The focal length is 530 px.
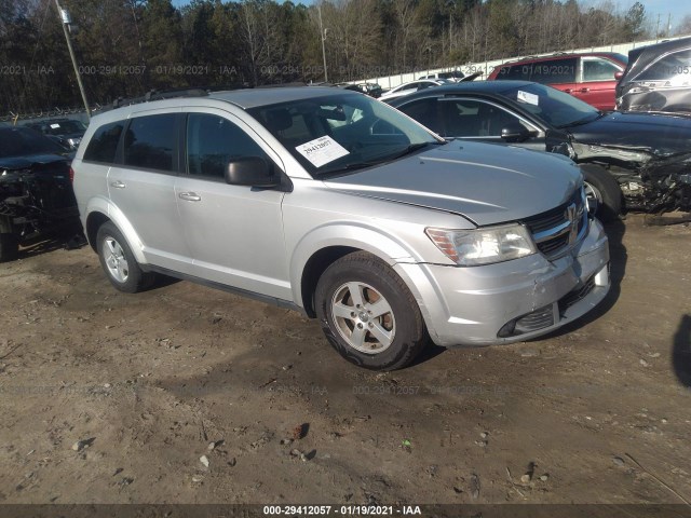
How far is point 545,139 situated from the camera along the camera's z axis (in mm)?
5371

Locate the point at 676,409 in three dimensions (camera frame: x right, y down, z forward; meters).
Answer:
(1.71, 0.78, 2.77)

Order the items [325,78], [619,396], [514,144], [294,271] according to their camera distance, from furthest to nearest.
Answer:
[325,78] → [514,144] → [294,271] → [619,396]

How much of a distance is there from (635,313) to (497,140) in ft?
8.19

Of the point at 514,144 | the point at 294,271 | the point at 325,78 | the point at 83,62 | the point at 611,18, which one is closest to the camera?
the point at 294,271

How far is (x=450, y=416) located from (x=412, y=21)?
7081 centimetres

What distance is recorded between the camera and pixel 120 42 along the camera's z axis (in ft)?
133

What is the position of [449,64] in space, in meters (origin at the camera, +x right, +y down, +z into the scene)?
(11.26, -21.06, 57.72)

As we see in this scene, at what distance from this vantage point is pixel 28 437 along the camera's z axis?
3.13 meters

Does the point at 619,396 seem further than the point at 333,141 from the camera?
No

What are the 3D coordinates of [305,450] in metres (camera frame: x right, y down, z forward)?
(-0.21, 1.00, 2.78)

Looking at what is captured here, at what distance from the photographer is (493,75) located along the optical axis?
12672mm

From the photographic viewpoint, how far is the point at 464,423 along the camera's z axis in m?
2.85

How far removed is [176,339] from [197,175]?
4.27ft

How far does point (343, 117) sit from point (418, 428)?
238cm

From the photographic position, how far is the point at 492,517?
7.34 feet

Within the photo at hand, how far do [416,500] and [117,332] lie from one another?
121 inches

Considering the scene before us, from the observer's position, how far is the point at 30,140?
7.64 metres

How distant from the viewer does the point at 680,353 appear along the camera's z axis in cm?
326

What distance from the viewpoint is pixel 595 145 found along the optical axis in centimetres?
542

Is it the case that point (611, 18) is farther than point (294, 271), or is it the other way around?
point (611, 18)

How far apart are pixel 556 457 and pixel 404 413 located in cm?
81

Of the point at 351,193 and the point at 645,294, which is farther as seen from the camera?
the point at 645,294
